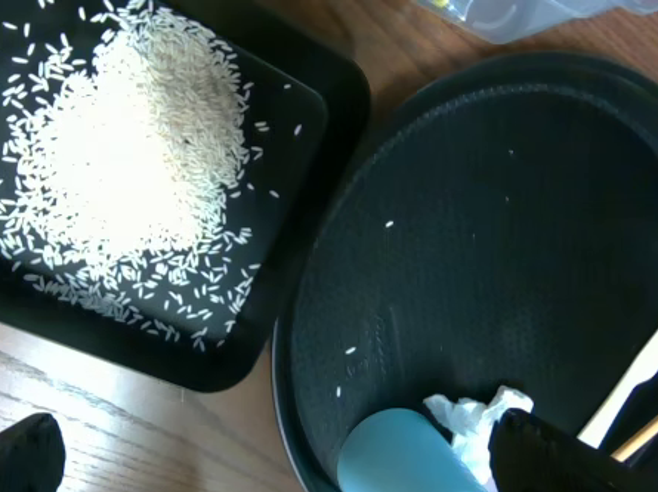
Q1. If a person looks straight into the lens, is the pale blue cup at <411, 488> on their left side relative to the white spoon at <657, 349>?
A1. no

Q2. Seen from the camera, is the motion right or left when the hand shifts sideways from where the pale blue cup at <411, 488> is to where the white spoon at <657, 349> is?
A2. right

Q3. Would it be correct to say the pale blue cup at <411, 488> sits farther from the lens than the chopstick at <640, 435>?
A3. no

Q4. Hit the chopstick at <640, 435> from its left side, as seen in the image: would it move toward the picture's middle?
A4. no

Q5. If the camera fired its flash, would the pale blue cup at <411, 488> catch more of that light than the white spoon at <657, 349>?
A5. yes

